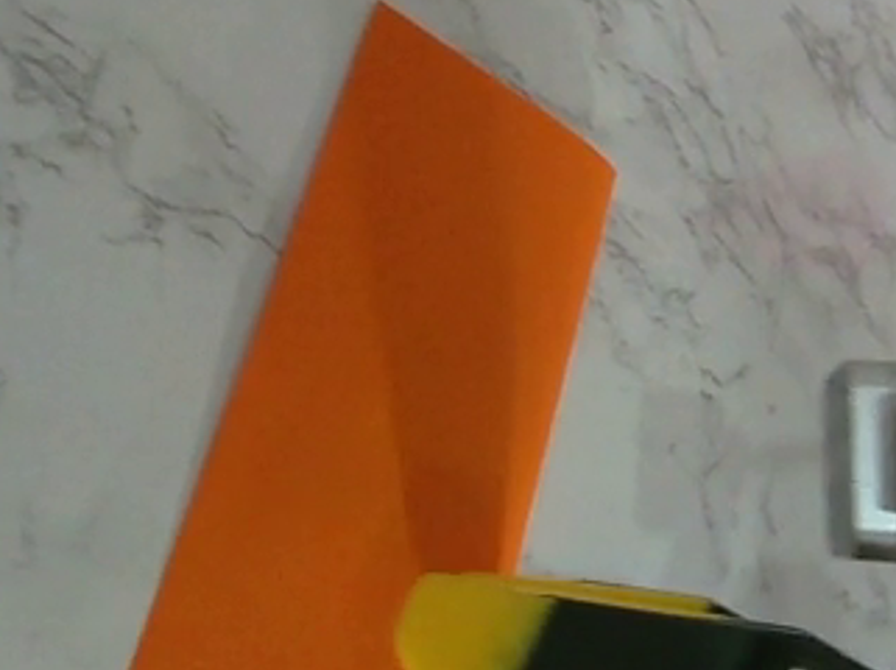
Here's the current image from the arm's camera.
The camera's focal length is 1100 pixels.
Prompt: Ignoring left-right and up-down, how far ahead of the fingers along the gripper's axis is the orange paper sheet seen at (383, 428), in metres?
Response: 0.135 metres more.

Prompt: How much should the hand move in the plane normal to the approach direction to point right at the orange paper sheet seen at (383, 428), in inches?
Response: Shift 0.7 inches to the left and 4.5 inches down.

